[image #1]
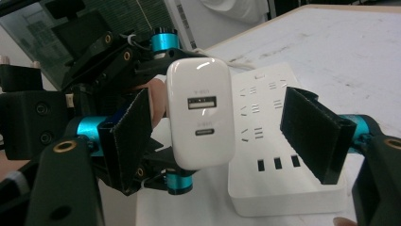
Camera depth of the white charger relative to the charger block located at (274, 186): closer.
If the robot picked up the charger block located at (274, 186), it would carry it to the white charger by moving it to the left in the frame.
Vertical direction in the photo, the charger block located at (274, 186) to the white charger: up.
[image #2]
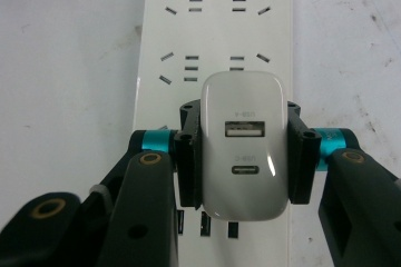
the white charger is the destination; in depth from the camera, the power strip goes closer
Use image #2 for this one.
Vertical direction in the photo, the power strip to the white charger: down.
